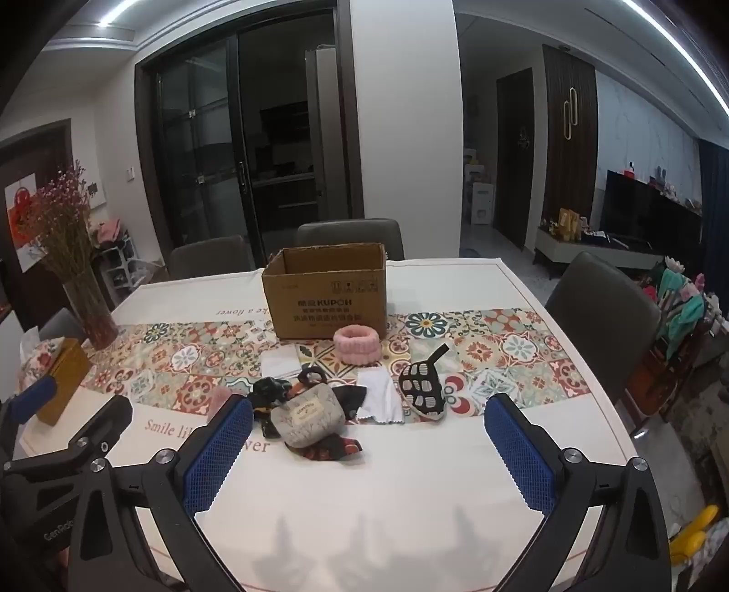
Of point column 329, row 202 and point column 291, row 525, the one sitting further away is point column 329, row 202.
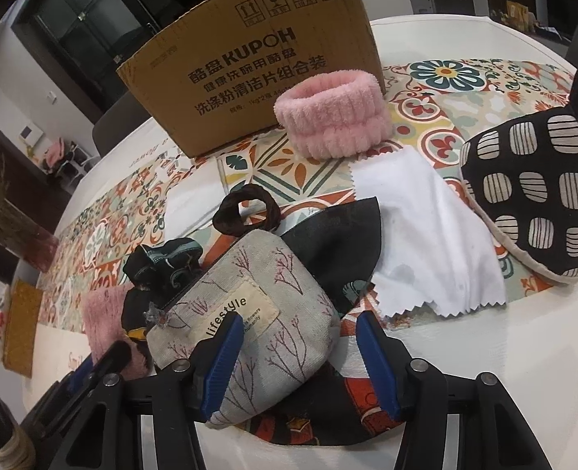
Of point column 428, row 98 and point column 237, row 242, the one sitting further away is point column 428, row 98.
